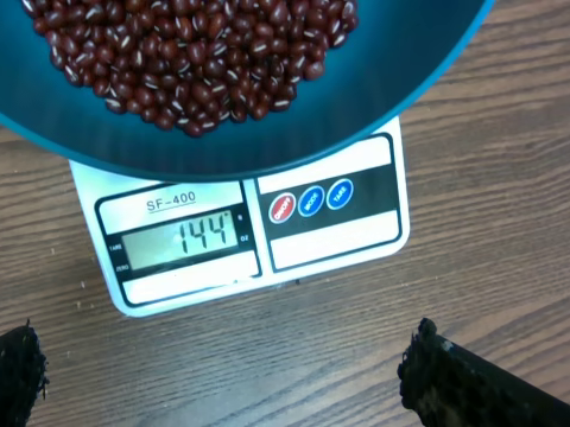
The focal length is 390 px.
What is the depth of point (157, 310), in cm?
19.0
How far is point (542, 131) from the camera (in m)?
0.210
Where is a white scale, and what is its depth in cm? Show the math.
Pixel: (200, 242)
Edges: (93, 241), (406, 198)
Size in the image = sqrt((406 - 93)**2 + (241 - 198)**2) = 316 px
Real size ~ 15.2 cm
Distance from the camera = focal length * real size / size in the image = 390 * 15.2 / 316 = 18.8 cm
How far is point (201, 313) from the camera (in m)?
0.206
